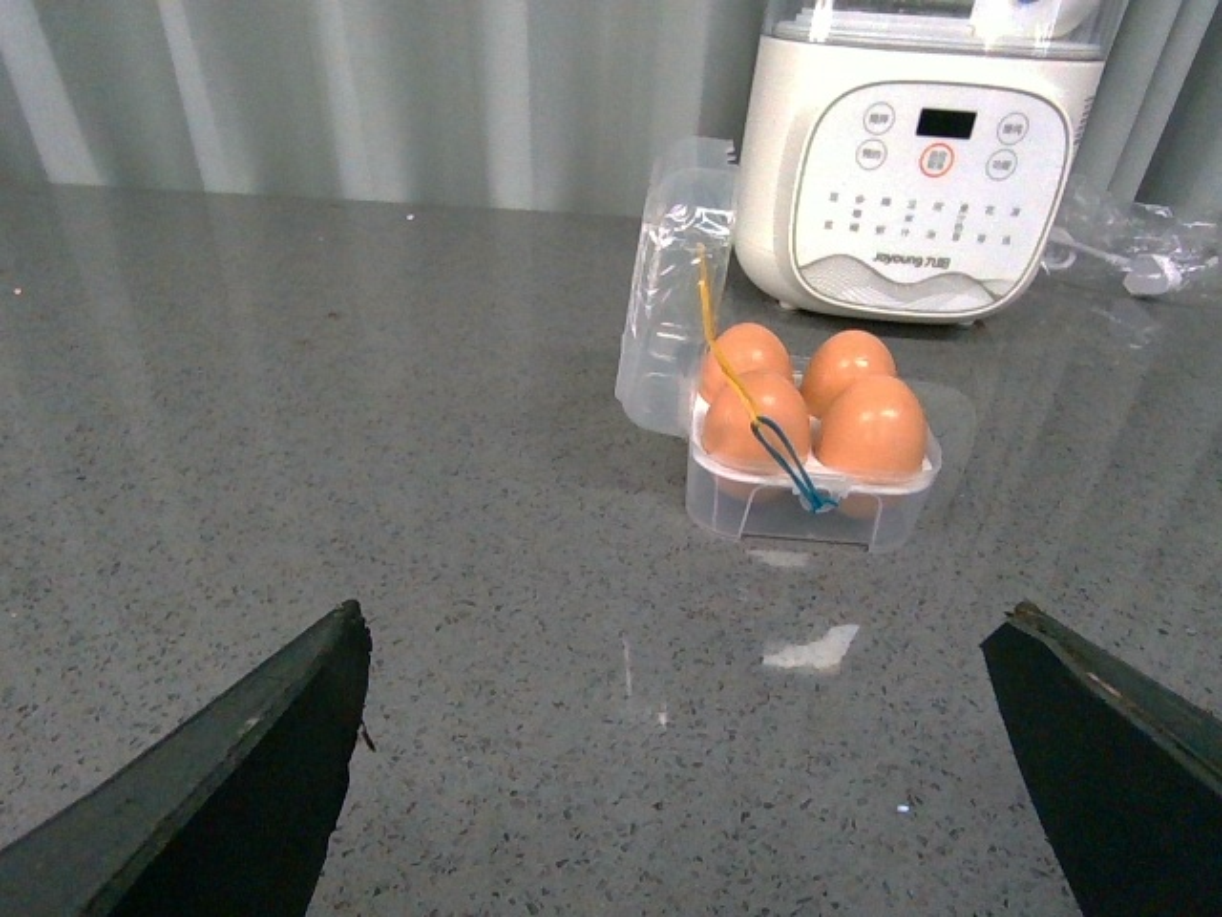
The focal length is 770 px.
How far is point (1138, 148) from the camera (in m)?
0.675
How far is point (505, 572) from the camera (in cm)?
29.0
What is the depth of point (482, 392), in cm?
41.5
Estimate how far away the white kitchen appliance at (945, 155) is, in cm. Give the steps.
True size ≈ 19.4 cm
Endpoints: (744, 140), (1070, 165)
Size in pixels = √((1070 - 744)² + (165 - 140)²) = 327 px
Depth = focal length × true size / size in pixels = 770 × 19.4 / 327 = 45.7 cm
